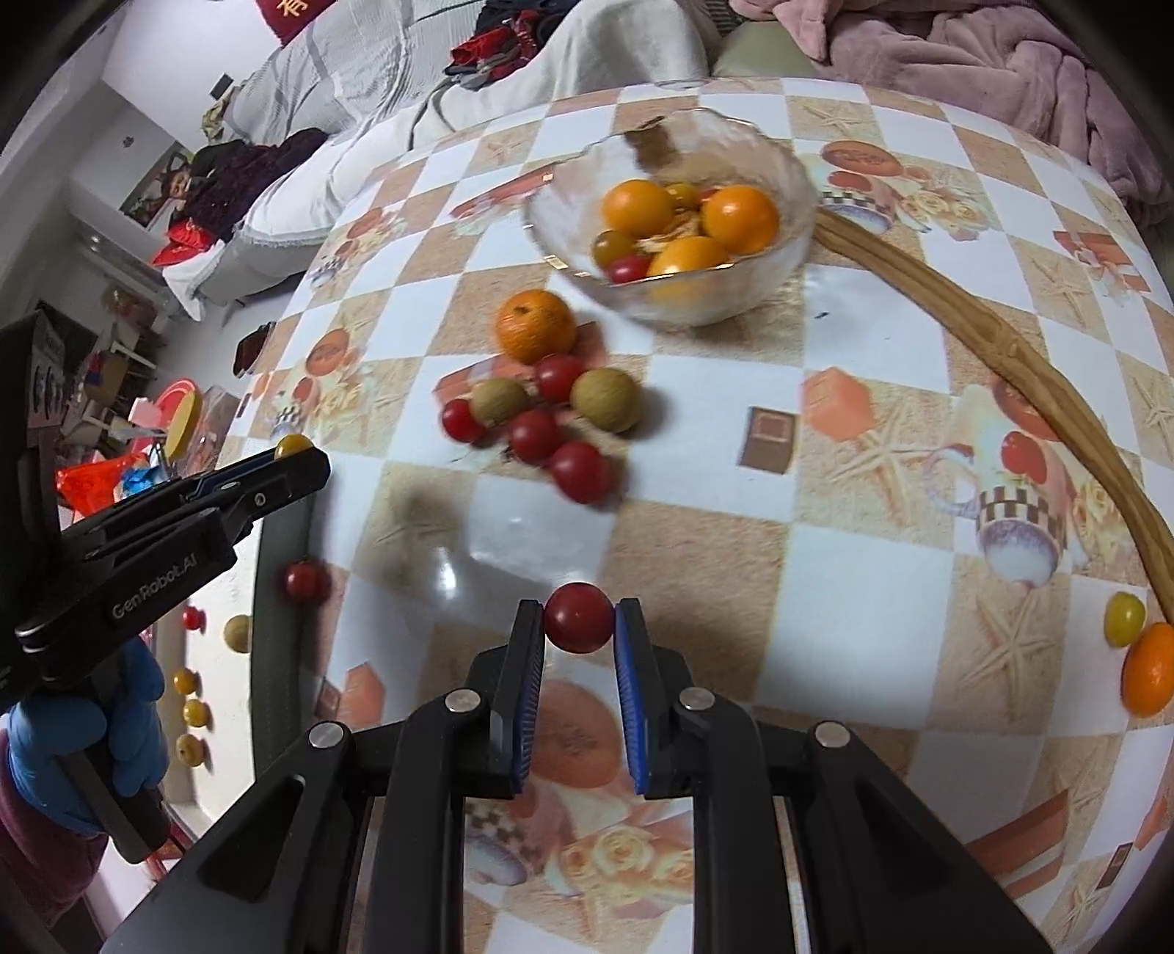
Question: How wide is the red tomato near x=580, y=472, so I know how far to open the claw? I need it in millimetres. Number only.
Answer: 24

Question: What distance separates the orange near x=532, y=323 from the camera? I need it in millimetres. Number only.
Answer: 180

Question: Find the distance between the red tomato near x=580, y=472 and the camera. I need it in millimetres. Number only.
Answer: 162

